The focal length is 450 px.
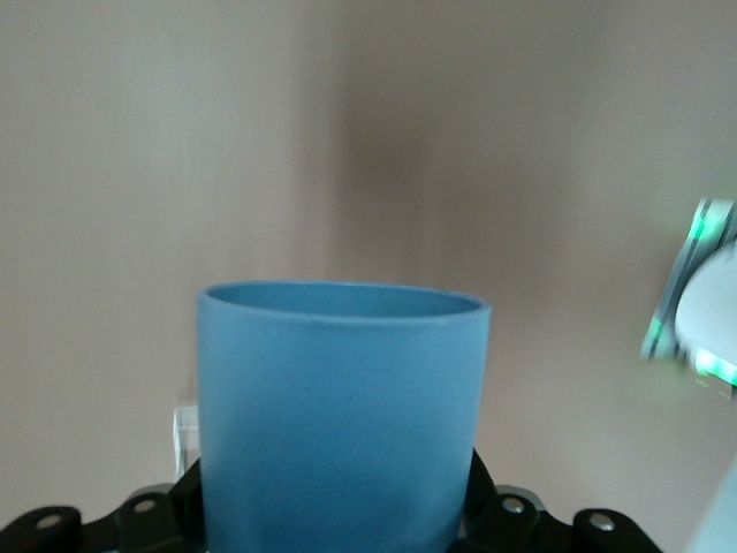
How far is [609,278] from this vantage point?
49.2cm

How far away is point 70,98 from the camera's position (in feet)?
1.084

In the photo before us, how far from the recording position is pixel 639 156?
443 mm

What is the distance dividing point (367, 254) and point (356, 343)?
0.346 metres

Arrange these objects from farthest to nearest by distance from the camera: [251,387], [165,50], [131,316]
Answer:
1. [131,316]
2. [165,50]
3. [251,387]

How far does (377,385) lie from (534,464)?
58.6 cm

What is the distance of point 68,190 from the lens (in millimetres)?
353

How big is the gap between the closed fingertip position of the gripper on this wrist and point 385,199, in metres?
0.281

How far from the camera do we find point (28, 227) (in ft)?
1.171

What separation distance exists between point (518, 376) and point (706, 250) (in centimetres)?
25.3

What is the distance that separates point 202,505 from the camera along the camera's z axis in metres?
0.121

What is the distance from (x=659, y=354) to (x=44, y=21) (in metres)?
0.689

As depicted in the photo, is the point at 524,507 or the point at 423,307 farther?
the point at 423,307

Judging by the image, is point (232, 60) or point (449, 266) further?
point (449, 266)

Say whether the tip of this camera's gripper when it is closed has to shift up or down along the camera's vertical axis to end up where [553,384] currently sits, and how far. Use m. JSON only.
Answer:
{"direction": "down", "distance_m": 0.061}

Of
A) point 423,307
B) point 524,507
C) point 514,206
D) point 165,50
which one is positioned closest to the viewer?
point 524,507

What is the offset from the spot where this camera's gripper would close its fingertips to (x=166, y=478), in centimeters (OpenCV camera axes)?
(-21.0, 14.9, 31.1)

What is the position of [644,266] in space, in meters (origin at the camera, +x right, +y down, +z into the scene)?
(0.304, -0.017, 0.495)

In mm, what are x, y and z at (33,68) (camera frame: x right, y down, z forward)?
(-243, -153, 319)

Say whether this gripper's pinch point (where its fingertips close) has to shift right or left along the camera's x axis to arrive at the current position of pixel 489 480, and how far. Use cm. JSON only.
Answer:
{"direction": "right", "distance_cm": 4.3}

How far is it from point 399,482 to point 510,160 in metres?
0.383

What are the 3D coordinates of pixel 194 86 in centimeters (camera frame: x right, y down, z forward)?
(-13.8, -15.1, 34.4)

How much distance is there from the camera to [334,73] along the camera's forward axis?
360mm

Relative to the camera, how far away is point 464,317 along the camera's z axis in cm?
17.0

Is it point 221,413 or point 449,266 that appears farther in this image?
point 449,266

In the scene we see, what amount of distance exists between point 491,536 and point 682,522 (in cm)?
83.0

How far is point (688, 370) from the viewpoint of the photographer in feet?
1.843
